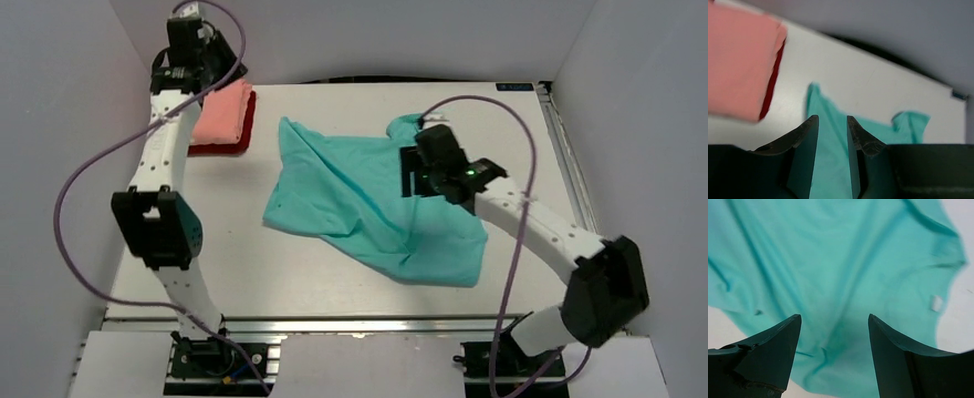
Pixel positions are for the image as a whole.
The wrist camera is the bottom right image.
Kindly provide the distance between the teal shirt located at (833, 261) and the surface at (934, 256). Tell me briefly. Best guess: 17.1 cm.
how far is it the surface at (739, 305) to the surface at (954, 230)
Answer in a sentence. I'd say 39.8 cm.
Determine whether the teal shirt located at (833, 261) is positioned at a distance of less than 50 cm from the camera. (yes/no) Yes.
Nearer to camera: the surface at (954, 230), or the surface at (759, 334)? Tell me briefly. the surface at (759, 334)
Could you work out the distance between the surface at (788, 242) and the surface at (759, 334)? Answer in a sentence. The distance is about 22.8 cm.
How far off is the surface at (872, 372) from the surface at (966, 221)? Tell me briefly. Around 30.6 cm, point to point.
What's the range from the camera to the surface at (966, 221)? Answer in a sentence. It's 26.4 cm away.
